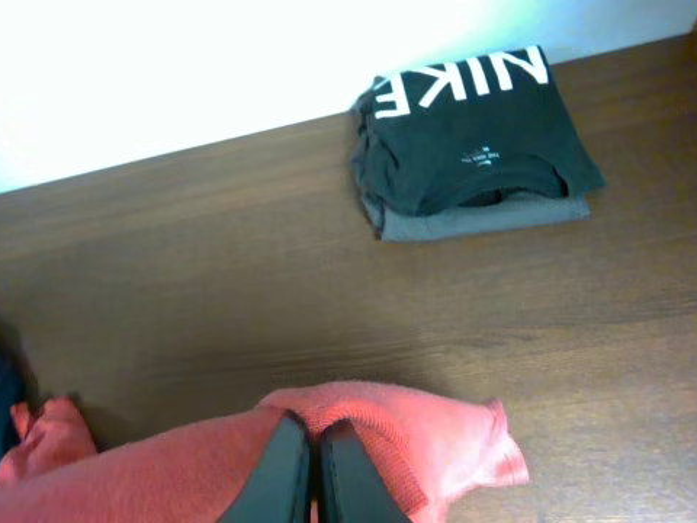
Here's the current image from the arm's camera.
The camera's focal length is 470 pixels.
If the image is split into two equal columns numbered 0 and 1 from the left, which holds the grey garment seen at x=527, y=209, column 0 or column 1?
Column 1.

To make the centring error on the grey garment seen at x=527, y=209 worse, should the camera be rotated left or right?
Left.

